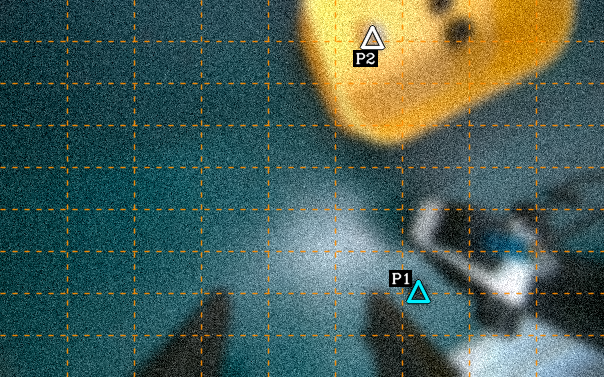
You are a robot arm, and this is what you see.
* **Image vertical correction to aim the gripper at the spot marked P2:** up
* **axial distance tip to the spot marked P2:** 8.0 in
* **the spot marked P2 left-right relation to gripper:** right
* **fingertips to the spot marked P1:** 9.5 in
